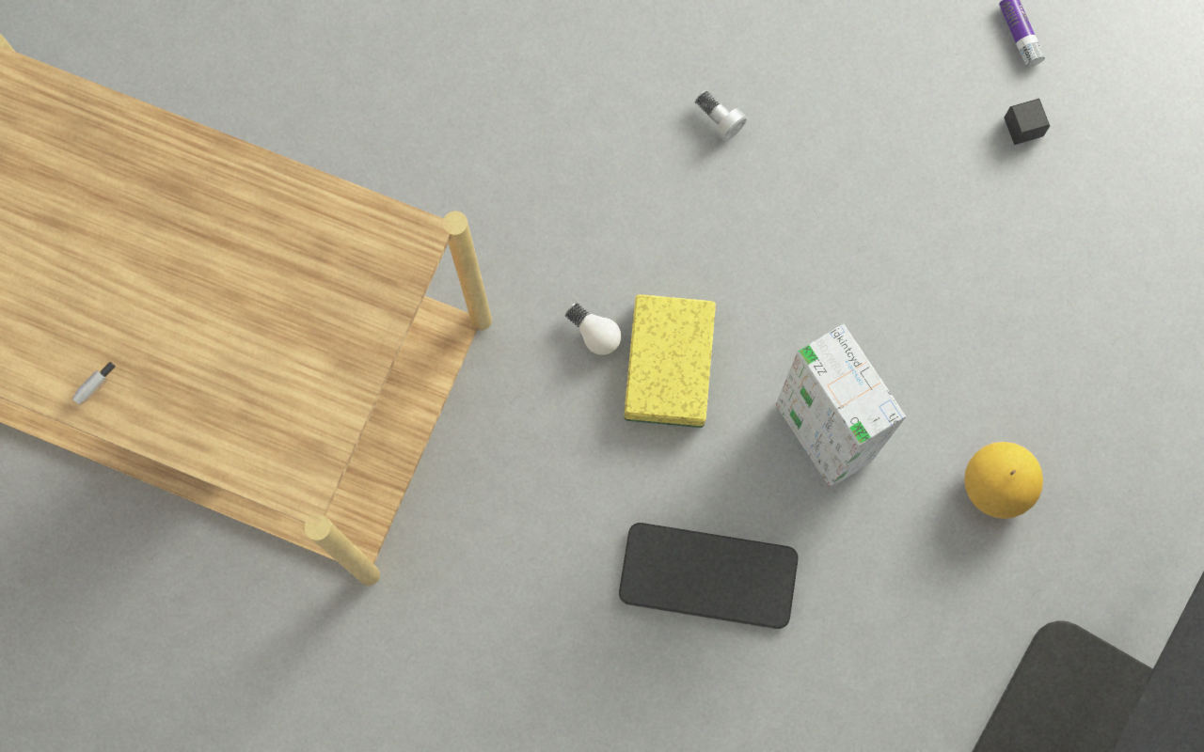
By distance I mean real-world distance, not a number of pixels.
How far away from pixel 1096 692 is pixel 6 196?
37.08 inches

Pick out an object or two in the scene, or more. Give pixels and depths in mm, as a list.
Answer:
- bulb (594, 330): 1463 mm
- plug (92, 384): 1205 mm

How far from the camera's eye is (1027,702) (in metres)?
1.406

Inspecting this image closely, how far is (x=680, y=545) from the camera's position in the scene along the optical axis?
56.73 inches

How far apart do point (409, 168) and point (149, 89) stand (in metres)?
0.250

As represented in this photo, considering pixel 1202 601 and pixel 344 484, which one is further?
pixel 344 484

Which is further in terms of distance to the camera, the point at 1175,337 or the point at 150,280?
the point at 1175,337

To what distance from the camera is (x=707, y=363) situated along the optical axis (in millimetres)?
1459

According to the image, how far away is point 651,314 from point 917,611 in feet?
1.104

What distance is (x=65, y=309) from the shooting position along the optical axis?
1.230 metres

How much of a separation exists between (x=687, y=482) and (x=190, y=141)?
502mm

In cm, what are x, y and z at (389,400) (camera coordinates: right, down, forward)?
(-18.3, 2.1, 147.3)

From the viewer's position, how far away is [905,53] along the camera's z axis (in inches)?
61.26

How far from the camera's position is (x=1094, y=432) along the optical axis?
4.825ft

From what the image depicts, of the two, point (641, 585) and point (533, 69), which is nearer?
point (641, 585)

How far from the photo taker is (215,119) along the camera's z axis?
1544 millimetres

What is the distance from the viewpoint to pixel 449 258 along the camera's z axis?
1512 mm

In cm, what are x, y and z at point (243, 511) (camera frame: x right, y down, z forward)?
(-30.4, 11.5, 145.0)
